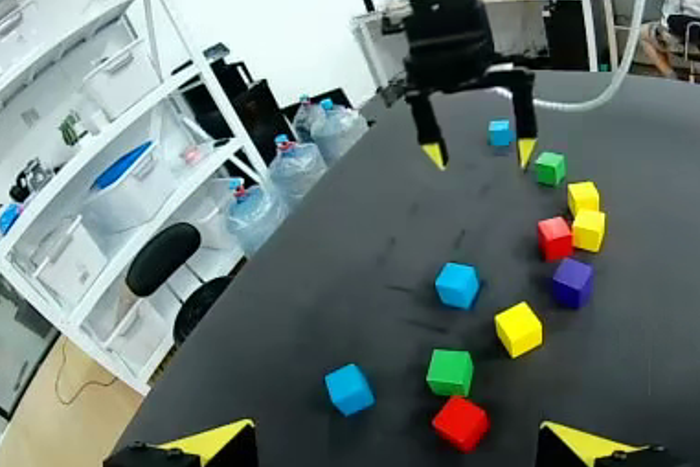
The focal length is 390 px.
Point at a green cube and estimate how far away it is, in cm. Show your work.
Location: (452, 368)
Endpoints: (427, 373), (473, 373)
Apparent size = 473 - 427 = 46 px
Physical size ≈ 3.7 cm
Depth = focal length * physical size / apparent size = 390 * 3.7 / 46 = 31.4 cm
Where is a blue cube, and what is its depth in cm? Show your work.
Location: (350, 392)
Endpoints: (338, 369), (358, 411)
Apparent size = sqrt((358 - 338)^2 + (411 - 369)^2) = 47 px
Physical size ≈ 4.1 cm
Depth = focal length * physical size / apparent size = 390 * 4.1 / 47 = 34.0 cm
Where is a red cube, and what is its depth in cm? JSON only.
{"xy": [460, 420], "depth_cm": 27.3}
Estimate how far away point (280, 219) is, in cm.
160.3
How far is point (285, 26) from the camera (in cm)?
217.8
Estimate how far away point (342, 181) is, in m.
0.623
